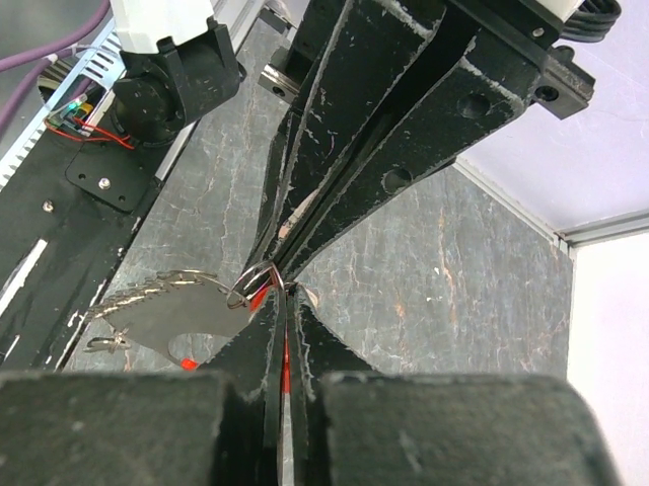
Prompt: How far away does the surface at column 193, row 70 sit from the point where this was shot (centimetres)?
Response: 33.2

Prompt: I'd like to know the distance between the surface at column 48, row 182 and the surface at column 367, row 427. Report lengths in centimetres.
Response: 43.4

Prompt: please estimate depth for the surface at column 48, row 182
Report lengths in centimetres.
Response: 37.8

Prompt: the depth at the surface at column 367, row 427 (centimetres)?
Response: 3.2

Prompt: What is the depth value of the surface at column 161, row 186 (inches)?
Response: 17.3

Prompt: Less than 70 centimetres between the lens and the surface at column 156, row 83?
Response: Yes

